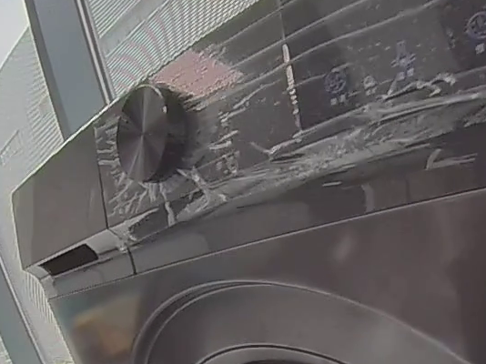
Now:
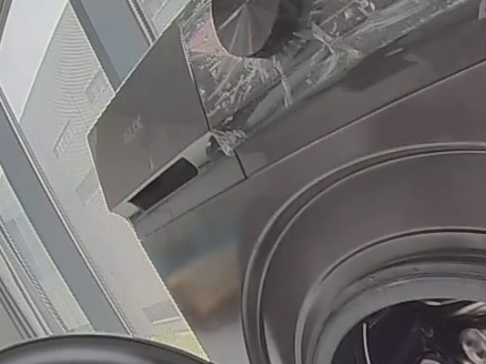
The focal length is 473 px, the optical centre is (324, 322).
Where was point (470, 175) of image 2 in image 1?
[310, 311]
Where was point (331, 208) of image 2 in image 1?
[203, 314]
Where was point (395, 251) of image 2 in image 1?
[253, 358]
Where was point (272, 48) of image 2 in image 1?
[161, 177]
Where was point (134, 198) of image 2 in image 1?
[44, 264]
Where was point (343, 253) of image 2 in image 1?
[212, 351]
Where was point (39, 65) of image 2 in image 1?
out of view
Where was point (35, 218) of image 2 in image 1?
out of view
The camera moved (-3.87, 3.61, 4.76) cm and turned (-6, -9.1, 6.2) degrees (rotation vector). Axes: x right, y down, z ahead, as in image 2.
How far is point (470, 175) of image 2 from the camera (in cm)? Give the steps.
Match in image 1: (310, 311)
Lens distortion: too large to triangulate
Estimated depth: about 21.9 cm
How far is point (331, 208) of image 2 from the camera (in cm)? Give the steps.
Match in image 1: (203, 314)
Lens distortion: small
Without the rotation = (203, 314) rotated by (6, 9.1, -6.2) degrees = (277, 274)
Parallax in y = 274 - 208 = 66 px
Pixels from centre = 274 - 322 = -48 px
Depth = (focal length * move down - pixels from centre * move ahead) / parallax = (473 * 3.61 - (-48) * 4.76) / 66 = (1707.53 - (-228.48)) / 66 = 1936.01 / 66 = 29.3 cm
